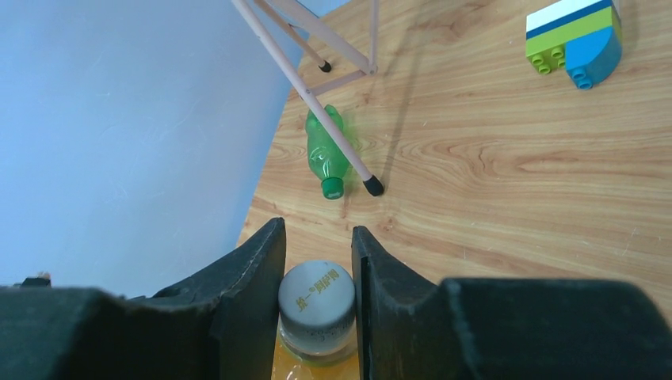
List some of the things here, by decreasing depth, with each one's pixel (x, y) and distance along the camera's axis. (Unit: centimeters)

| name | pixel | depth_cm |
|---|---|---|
| green plastic bottle | [326, 159] | 48.7 |
| toy building block | [546, 51] | 30.2 |
| toy building block | [592, 58] | 26.7 |

